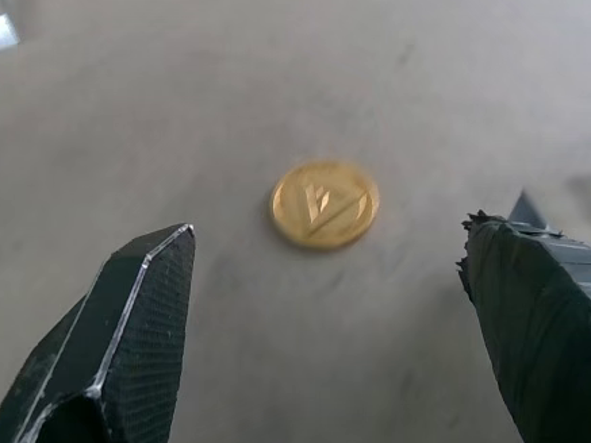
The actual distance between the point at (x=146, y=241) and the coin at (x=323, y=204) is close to 4.2 centimetres.
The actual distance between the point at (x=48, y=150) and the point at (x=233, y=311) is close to 6.7 centimetres.
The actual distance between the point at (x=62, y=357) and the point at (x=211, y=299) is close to 4.6 centimetres.
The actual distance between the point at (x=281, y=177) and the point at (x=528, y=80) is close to 7.1 centimetres.
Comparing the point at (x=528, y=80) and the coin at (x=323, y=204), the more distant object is the point at (x=528, y=80).
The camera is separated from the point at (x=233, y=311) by 10.5 centimetres.
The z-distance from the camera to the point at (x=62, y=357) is 6.3 centimetres.
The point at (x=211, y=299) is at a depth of 10.7 centimetres.
